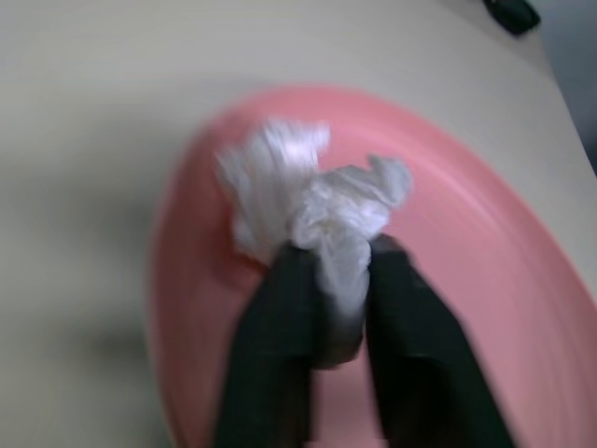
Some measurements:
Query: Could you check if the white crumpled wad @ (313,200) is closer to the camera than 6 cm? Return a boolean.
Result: False
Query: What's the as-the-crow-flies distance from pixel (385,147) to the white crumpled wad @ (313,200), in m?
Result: ~0.127 m
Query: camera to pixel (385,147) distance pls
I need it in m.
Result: ~0.199 m
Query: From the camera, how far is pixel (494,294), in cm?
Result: ~19.1 cm
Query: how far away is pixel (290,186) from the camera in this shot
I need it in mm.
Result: ~113 mm
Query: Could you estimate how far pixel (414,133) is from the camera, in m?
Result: ~0.201 m
